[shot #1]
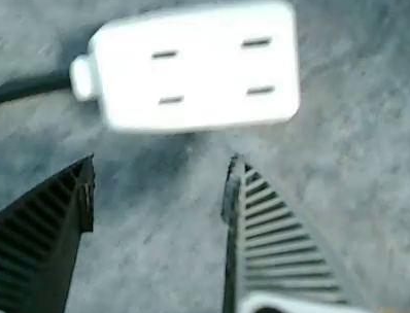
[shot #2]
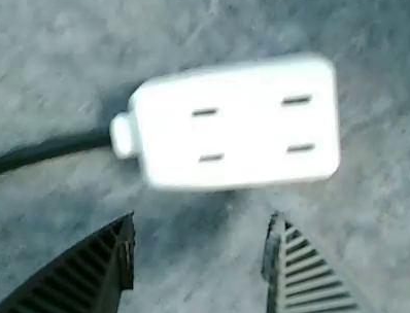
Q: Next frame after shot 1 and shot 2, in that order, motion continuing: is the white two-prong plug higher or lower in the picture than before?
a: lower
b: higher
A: a
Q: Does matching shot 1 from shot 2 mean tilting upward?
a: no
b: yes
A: a
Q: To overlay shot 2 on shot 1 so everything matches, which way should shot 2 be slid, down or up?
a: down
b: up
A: b
